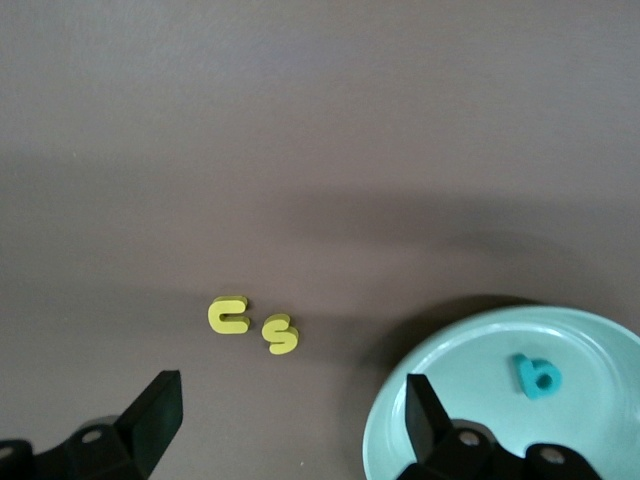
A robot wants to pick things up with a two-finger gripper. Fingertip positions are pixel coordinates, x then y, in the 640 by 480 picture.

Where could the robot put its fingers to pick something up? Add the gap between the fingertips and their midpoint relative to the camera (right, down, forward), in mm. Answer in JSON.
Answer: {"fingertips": [[262, 308], [298, 353]], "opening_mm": 39, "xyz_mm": [-27, 58, 250]}

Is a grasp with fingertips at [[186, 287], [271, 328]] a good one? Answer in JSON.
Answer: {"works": false, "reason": "blocked"}

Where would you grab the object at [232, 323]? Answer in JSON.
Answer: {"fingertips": [[228, 274], [230, 347]]}

